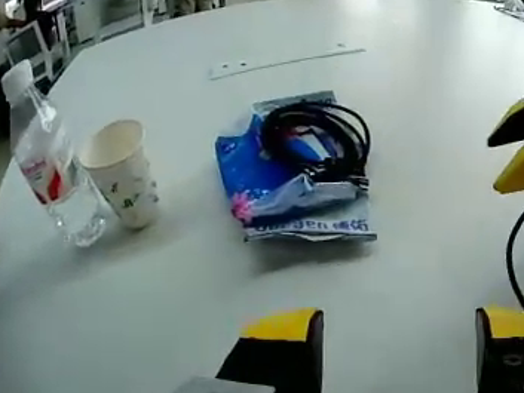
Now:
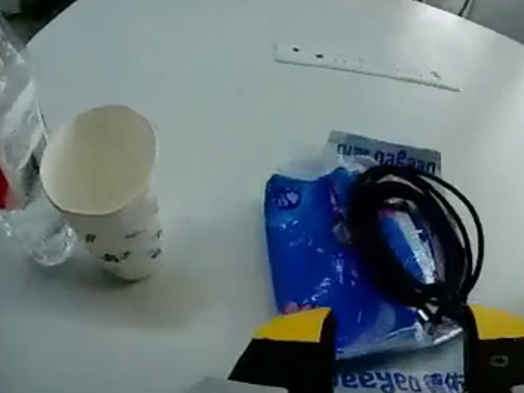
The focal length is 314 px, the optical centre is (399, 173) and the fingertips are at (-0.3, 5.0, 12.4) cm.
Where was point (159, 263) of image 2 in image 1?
[158, 210]
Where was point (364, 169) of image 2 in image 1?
[269, 112]
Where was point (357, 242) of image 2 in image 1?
[273, 156]
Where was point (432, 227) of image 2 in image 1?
[335, 139]
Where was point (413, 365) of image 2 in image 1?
[322, 216]
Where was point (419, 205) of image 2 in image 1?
[323, 128]
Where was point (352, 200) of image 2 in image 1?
[264, 130]
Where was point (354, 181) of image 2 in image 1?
[263, 121]
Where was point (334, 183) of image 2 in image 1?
[255, 128]
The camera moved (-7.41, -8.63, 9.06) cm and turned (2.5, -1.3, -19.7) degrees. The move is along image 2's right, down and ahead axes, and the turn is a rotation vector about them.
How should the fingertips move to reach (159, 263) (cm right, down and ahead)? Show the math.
Match in image 1: (158, 210)
Lens distortion: too large to triangulate
Depth by eye: about 13.8 cm
Right of the camera: about -14.0 cm
Down from the camera: about 5.2 cm
Offset = (right, down, depth) - fingertips = (-14.0, 5.2, 13.8) - (-0.3, 5.0, 12.4) = (-13.7, 0.2, 1.4) cm
Would the fingertips close on that exact spot? no
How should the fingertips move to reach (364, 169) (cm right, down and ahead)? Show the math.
Match in image 1: (269, 112)
Lens distortion: too large to triangulate
Depth by eye: about 20.8 cm
Right of the camera = (x - centre x) * depth / focal length = (364 - 399) * 20.8 / 314 = -2.3 cm
Down from the camera = (y - centre y) * depth / focal length = (169 - 173) * 20.8 / 314 = -0.3 cm
Offset = (right, down, depth) - fingertips = (-2.3, -0.3, 20.8) - (-0.3, 5.0, 12.4) = (-2.0, -5.3, 8.4) cm
Would the fingertips close on that exact spot? no
